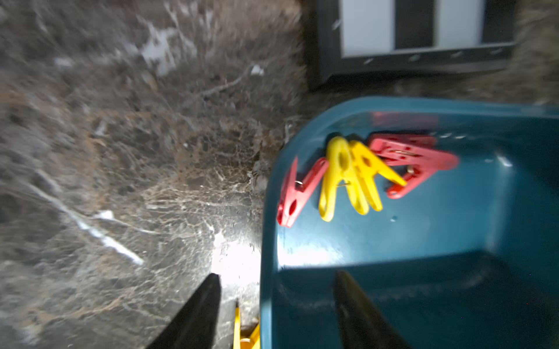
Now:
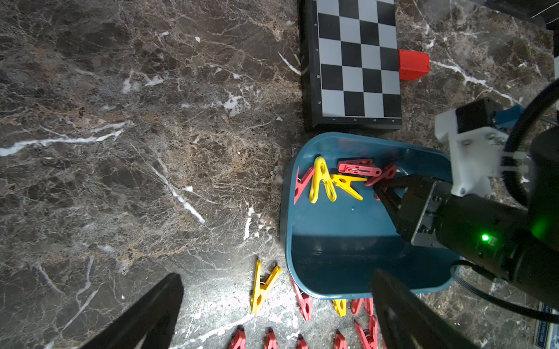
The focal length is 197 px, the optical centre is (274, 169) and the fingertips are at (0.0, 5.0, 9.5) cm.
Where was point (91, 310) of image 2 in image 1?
out of view
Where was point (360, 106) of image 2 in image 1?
[429, 25]
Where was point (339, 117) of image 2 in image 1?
[380, 56]
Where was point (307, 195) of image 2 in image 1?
[315, 207]
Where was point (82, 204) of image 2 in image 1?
out of view
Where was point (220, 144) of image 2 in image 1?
[147, 131]
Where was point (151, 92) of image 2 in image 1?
out of view
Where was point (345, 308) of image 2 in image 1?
out of view
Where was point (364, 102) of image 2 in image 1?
[441, 15]
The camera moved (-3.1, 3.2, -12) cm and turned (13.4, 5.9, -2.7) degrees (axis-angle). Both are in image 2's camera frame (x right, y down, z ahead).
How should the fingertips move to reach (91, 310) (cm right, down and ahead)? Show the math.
Same point in image 1: out of view, so can't triangulate
Depth ≈ 20.4 cm
Right of the camera ≈ -19.1 cm
Down from the camera ≈ 13.8 cm
From the fingertips = (right, down, depth) − fingertips = (-19.1, 13.8, 20.4) − (0.0, 5.0, 9.5) = (-19.1, 8.8, 10.9) cm
Between the fingers? no
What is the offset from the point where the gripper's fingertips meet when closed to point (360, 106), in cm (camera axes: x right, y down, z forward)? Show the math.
Same point in image 1: (429, 25)
Lens distortion: small
Without the rotation = (429, 25) rotated by (-13.4, -5.9, 2.7) degrees = (388, 98)
Parallax in x = 388 − 360 = 28 px
Pixels from centre = 388 − 274 = 114 px
Depth = (focal length × move right − pixels from centre × move ahead) / parallax = (197 × (-3.1) − 114 × (-12)) / 28 = (-610.7 − (-1368)) / 28 = 757.3 / 28 = 27.0 cm
Right of the camera ≈ 11.8 cm
Down from the camera ≈ -8.1 cm
From the fingertips = (right, down, depth) − fingertips = (11.8, -8.1, 27.0) − (0.0, 5.0, 9.5) = (11.8, -13.1, 17.5) cm
Between the fingers? no
